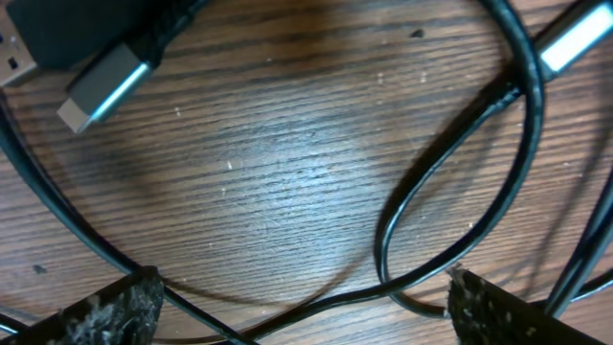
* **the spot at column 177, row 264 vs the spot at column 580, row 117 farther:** The spot at column 177, row 264.
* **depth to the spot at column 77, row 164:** 9.7 centimetres.
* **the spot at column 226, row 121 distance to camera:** 9.3 centimetres.
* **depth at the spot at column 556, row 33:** 8.3 centimetres.
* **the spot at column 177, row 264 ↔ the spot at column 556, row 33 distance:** 14.8 centimetres.
